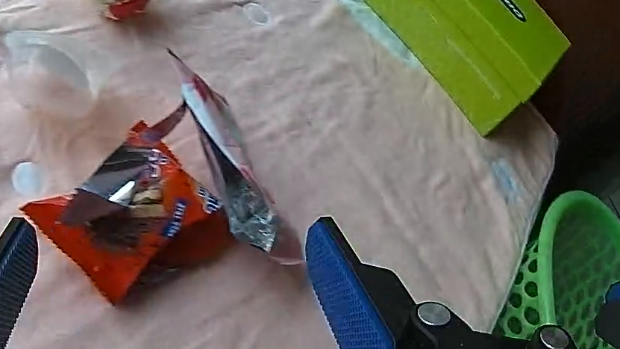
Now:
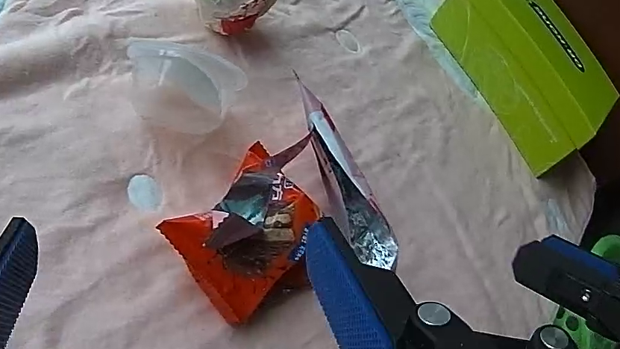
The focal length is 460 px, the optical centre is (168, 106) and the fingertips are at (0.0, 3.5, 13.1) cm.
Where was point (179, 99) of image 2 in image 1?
[55, 85]
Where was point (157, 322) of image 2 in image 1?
[39, 303]
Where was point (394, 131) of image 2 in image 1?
[305, 99]
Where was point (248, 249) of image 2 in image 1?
[117, 227]
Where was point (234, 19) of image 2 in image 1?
[120, 2]
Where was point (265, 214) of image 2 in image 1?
[134, 191]
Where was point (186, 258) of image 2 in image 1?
[52, 237]
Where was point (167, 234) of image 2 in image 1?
[32, 215]
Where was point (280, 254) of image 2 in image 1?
[151, 231]
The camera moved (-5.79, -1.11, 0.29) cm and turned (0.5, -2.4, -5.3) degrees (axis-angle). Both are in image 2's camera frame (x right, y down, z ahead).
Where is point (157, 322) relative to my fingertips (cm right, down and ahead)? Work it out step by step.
In image 1: (39, 303)
Lens distortion: too large to triangulate
Depth by eye ≈ 20.3 cm
Right of the camera ≈ -0.5 cm
Down from the camera ≈ 10.3 cm
From the fingertips = (right, down, depth) - fingertips = (-0.5, 10.3, 20.3) - (0.0, 3.5, 13.1) = (-0.5, 6.8, 7.2) cm
Between the fingers? no
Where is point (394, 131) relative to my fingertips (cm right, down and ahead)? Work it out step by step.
In image 1: (305, 99)
Lens distortion: too large to triangulate
Depth by eye ≈ 32.3 cm
Right of the camera ≈ 17.4 cm
Down from the camera ≈ 1.9 cm
From the fingertips = (right, down, depth) - fingertips = (17.4, 1.9, 32.3) - (0.0, 3.5, 13.1) = (17.4, -1.6, 19.2) cm
Between the fingers? no
